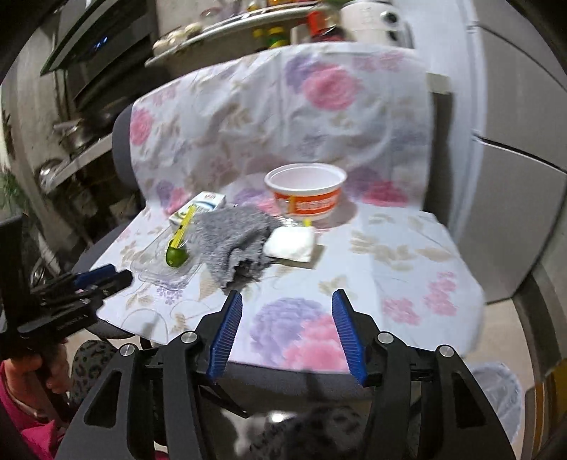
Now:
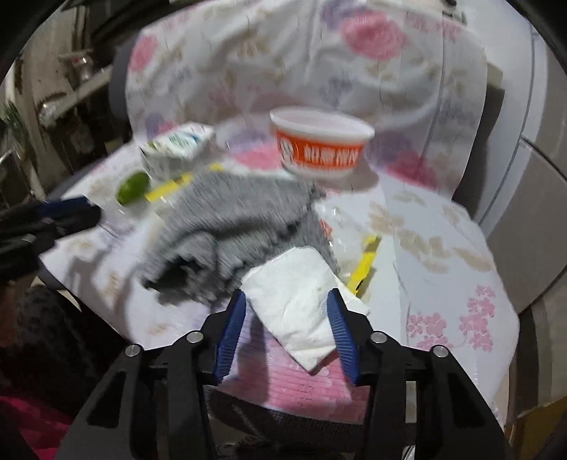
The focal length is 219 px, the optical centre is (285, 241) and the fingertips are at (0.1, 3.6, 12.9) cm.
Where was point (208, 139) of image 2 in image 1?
[220, 204]
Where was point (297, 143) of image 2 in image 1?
[290, 200]
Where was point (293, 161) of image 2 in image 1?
[289, 214]
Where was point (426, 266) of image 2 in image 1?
[395, 268]
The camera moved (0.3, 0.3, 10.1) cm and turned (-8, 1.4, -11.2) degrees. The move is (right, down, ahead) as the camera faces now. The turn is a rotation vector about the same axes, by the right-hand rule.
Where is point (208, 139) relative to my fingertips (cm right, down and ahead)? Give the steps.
Match in image 1: (220, 204)
Lens distortion: too large to triangulate
Estimated depth: about 28.3 cm
Right of the camera: about -11.4 cm
Down from the camera: about -15.0 cm
From the fingertips = (right, down, depth) - fingertips = (-11.4, -15.0, 28.3) - (0.1, 3.6, 12.9) = (-11.5, -18.6, 15.4) cm
Would the fingertips close on that exact spot? no
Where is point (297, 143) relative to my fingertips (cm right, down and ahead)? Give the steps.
Match in image 1: (290, 200)
Lens distortion: too large to triangulate
Estimated depth: about 24.4 cm
Right of the camera: about 1.4 cm
Down from the camera: about -11.7 cm
From the fingertips = (right, down, depth) - fingertips = (1.4, -11.7, 24.4) - (0.1, 3.6, 12.9) = (1.3, -15.3, 11.5) cm
Would the fingertips close on that exact spot? no
